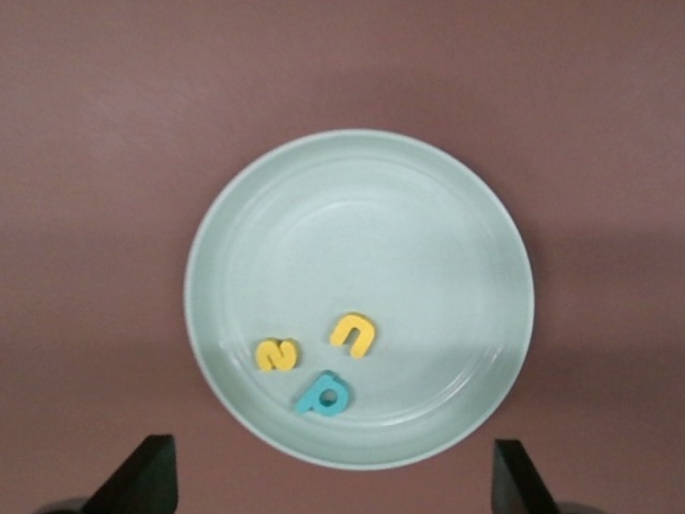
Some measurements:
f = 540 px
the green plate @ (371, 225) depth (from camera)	32 centimeters
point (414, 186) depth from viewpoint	31 centimeters
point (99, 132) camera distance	34 centimeters
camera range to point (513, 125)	31 centimeters
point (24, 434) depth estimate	38 centimeters
